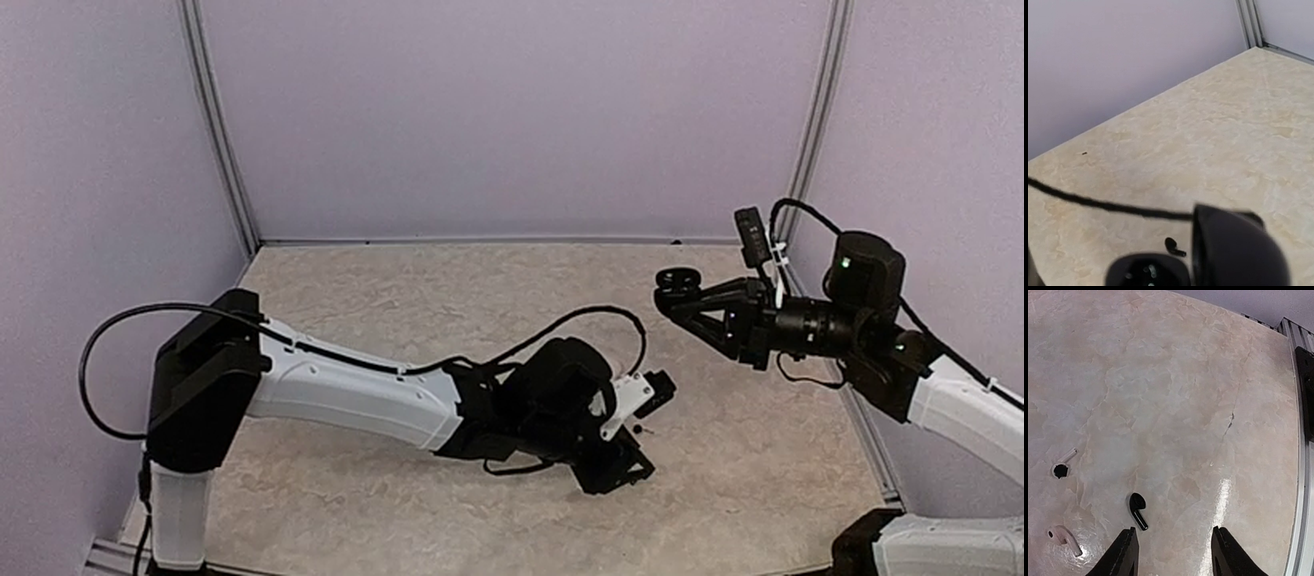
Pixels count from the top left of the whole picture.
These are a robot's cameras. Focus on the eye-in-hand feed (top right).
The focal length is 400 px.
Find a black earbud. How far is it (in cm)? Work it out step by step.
Position in the image: (1174, 247)
Edges: (1165, 239), (1180, 256)
Span in the image = √((1180 - 1165)² + (256 - 239)²) = 23 px
Physical span ≈ 2.9 cm
Distance from the camera = focal length · physical span / span in the image = 400 · 2.9 / 23 = 50.4 cm
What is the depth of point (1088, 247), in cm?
55.1
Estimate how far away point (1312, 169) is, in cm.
52.2
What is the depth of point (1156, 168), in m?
0.65
